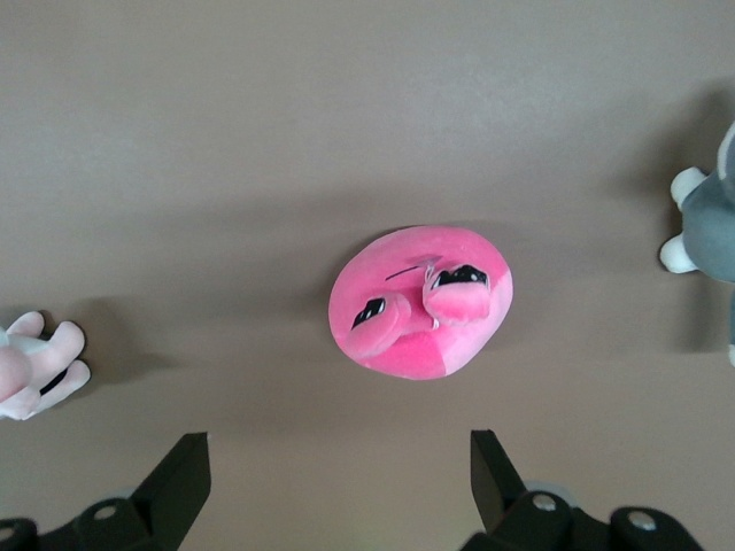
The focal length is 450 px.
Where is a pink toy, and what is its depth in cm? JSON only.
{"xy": [419, 301], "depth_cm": 37.1}
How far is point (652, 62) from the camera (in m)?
0.43
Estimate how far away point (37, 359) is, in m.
0.51
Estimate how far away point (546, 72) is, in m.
0.45
